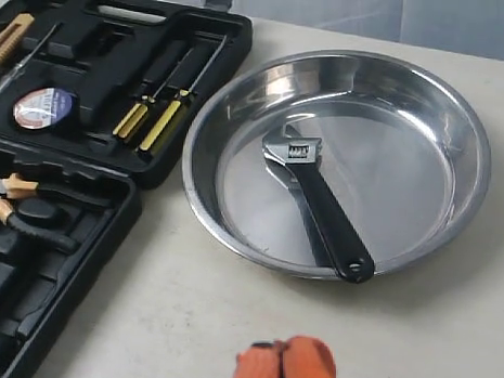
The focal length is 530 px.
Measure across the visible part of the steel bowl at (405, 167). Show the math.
Actual size ≈ 23.1 cm
Edges: (182, 164), (489, 164)
Apparent size = 489 - 182 = 307 px
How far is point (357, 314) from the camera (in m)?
0.38
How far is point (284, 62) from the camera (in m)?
0.48
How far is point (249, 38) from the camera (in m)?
0.55
